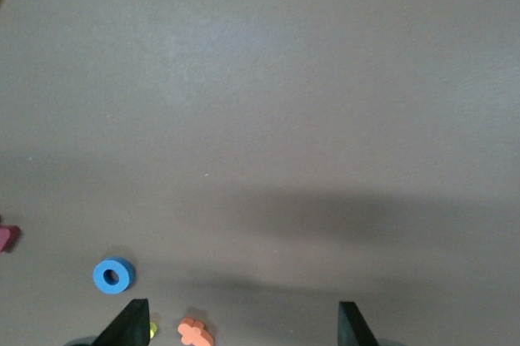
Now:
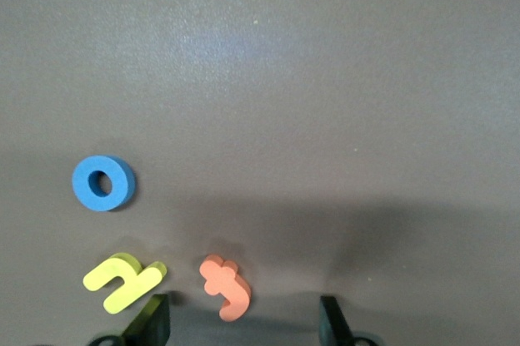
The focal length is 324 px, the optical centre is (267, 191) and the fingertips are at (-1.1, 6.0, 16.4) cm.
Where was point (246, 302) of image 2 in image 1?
out of view
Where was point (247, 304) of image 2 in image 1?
out of view
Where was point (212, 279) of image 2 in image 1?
[186, 334]
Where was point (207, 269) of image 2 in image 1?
[182, 328]
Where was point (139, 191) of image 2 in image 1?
[137, 278]
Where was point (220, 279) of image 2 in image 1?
[191, 335]
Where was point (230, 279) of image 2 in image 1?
[198, 334]
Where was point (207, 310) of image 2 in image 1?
out of view
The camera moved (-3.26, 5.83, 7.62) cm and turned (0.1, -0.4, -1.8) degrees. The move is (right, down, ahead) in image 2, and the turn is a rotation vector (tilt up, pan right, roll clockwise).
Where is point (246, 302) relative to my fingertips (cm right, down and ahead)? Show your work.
Same point in image 1: out of view, so can't triangulate
Depth by eye ~ 14.6 cm
Right of the camera = (x - centre x) * depth / focal length = (246 - 267) * 14.6 / 324 = -0.9 cm
Down from the camera = (y - centre y) * depth / focal length = (302 - 191) * 14.6 / 324 = 5.0 cm
From the fingertips = (right, down, depth) - fingertips = (-0.9, 5.0, 14.6) - (-1.1, 6.0, 16.4) = (0.2, -1.0, -1.8) cm
Would closing now pinch that exact spot? maybe
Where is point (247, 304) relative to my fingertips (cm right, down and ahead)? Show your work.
Same point in image 1: out of view, so can't triangulate
Depth by eye ~ 14.6 cm
Right of the camera = (x - centre x) * depth / focal length = (247 - 267) * 14.6 / 324 = -0.9 cm
Down from the camera = (y - centre y) * depth / focal length = (304 - 191) * 14.6 / 324 = 5.1 cm
From the fingertips = (right, down, depth) - fingertips = (-0.9, 5.1, 14.6) - (-1.1, 6.0, 16.4) = (0.2, -0.9, -1.8) cm
Would closing now pinch that exact spot? maybe
